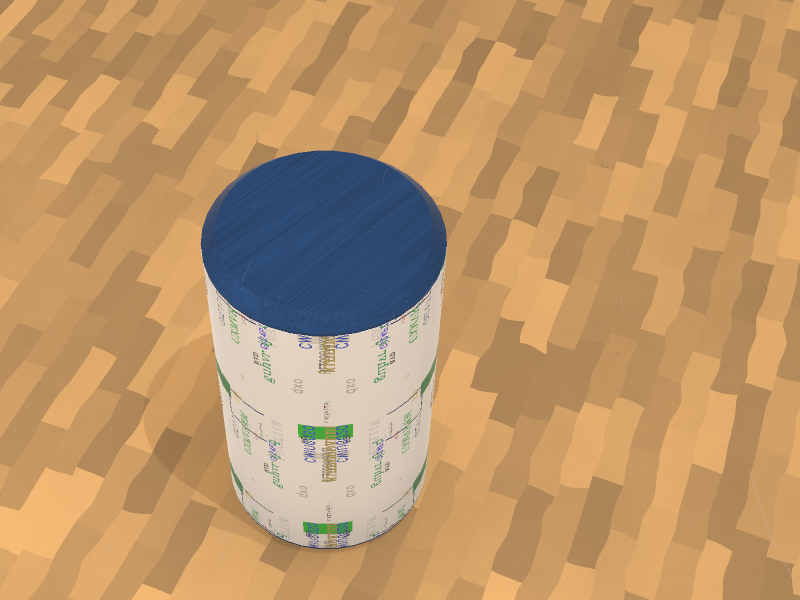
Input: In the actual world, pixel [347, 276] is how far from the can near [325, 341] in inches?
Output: Around 0.7 inches
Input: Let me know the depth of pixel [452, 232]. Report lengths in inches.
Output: Around 19.7 inches
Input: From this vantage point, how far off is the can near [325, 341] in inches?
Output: Around 12.6 inches
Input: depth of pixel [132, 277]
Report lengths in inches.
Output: Around 18.9 inches
